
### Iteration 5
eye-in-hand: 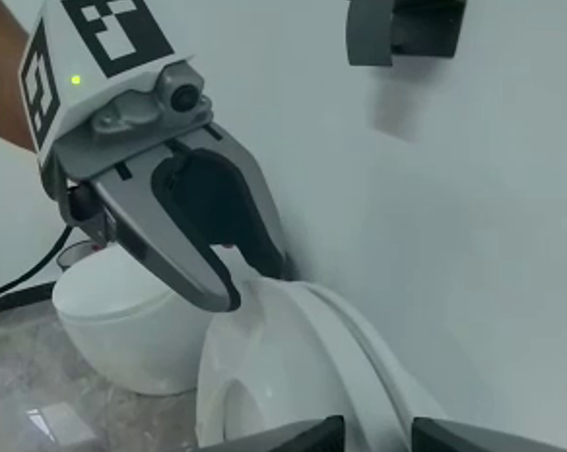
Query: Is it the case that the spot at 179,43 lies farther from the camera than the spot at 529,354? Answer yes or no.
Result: yes
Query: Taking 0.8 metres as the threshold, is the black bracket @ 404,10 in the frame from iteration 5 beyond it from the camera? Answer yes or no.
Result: no
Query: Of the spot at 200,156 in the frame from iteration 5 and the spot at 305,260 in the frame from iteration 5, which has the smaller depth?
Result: The spot at 200,156 in the frame from iteration 5 is closer to the camera.

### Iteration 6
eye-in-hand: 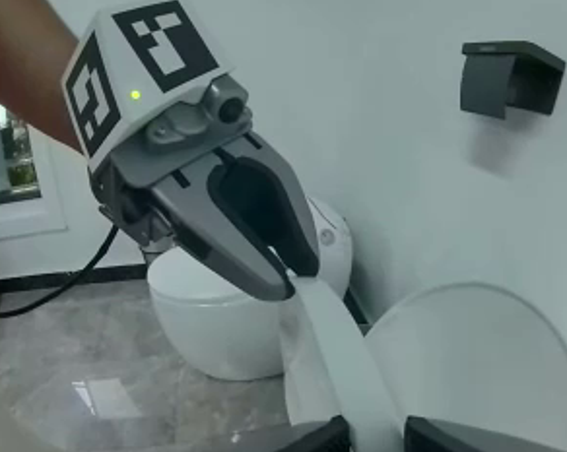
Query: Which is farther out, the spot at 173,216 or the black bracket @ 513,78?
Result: My answer is the black bracket @ 513,78.
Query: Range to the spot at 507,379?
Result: Looks like 0.179 metres.
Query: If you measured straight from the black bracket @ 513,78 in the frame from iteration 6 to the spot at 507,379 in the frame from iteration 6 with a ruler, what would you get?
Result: approx 0.543 metres
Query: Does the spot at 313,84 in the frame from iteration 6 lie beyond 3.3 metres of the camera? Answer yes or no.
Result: no
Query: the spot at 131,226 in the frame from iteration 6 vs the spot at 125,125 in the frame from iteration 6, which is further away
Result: Probably the spot at 131,226 in the frame from iteration 6.
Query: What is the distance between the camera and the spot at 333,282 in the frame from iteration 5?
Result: 0.882 metres.
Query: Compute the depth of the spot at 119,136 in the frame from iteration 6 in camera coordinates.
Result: It's roughly 0.173 metres from the lens.
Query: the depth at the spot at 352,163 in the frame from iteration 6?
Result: 1.296 metres.
